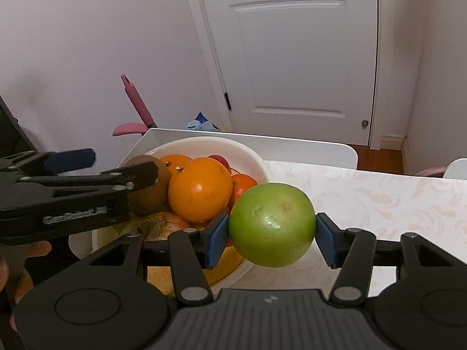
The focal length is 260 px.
1. I'm curious how wide the green apple at 273,216 is.
[a] 2.0 cm
[b] 4.3 cm
[b] 4.3 cm
